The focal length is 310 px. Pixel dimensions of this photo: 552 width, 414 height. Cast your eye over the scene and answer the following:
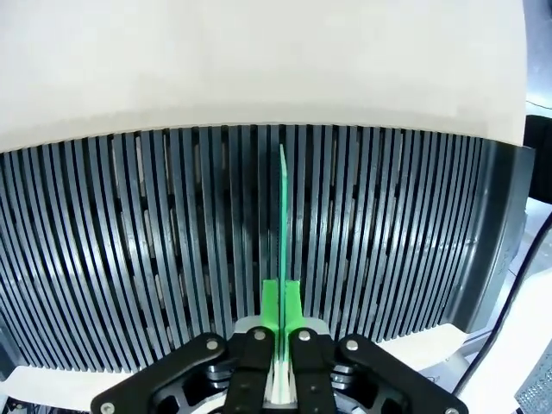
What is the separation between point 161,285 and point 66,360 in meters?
0.124

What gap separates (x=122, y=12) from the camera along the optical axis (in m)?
0.143

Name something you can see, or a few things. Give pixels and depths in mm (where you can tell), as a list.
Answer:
- rack (129,260): 182 mm
- BCB (283,208)

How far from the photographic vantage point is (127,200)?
16.4 cm

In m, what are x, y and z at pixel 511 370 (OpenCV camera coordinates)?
(0.524, 0.347, 0.481)

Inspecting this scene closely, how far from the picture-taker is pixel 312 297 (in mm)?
219

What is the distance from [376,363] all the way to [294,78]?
0.540 ft

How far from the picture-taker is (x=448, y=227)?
0.221 metres

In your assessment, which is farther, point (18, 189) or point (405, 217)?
point (405, 217)

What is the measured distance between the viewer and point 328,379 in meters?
0.081

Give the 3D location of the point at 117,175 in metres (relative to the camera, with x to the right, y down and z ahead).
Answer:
(-0.089, -0.022, 0.158)

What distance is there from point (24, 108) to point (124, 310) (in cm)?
15.5

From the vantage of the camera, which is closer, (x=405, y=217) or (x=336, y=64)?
(x=336, y=64)

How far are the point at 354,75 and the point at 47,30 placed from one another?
0.208m

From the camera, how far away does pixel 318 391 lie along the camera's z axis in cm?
7.7

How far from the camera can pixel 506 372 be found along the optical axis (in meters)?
0.474

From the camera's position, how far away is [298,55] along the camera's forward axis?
177 millimetres
